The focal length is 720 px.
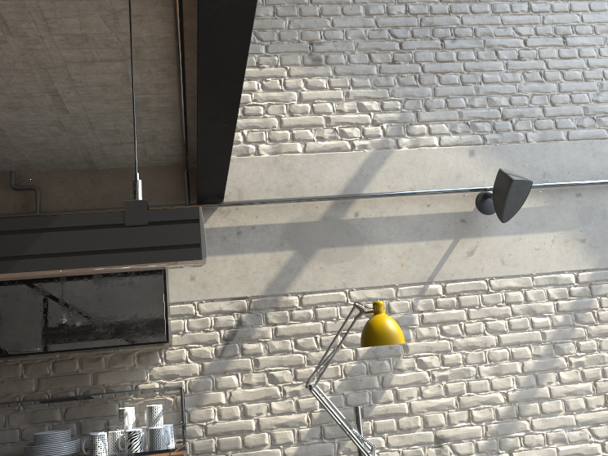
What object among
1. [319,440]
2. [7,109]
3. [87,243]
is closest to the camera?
[87,243]

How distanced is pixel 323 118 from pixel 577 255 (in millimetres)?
1683

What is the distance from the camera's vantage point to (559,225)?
13.9 ft

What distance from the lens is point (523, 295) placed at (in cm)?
415

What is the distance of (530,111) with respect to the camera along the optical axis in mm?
4358

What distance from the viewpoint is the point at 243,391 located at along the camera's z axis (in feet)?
12.5

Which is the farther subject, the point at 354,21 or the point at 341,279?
the point at 354,21

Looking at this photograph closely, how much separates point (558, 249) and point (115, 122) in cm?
260

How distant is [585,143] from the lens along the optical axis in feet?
14.3

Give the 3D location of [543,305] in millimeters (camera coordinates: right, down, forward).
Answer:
(1367, 438, 4146)

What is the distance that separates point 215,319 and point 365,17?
6.58 feet

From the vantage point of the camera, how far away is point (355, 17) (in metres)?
4.31

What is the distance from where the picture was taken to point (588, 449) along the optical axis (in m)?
4.03

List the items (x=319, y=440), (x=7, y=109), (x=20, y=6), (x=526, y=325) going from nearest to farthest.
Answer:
1. (x=20, y=6)
2. (x=7, y=109)
3. (x=319, y=440)
4. (x=526, y=325)

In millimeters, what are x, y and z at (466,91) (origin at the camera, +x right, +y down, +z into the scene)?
(978, -826, 4318)

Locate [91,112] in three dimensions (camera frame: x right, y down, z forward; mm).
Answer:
(-898, -490, 3044)

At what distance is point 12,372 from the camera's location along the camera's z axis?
12.1 feet

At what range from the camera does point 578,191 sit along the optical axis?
170 inches

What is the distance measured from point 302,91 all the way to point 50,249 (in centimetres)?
281

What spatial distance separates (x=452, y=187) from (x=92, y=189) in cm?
202

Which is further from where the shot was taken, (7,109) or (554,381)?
(554,381)

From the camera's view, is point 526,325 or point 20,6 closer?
point 20,6

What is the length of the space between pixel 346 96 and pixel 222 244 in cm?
114
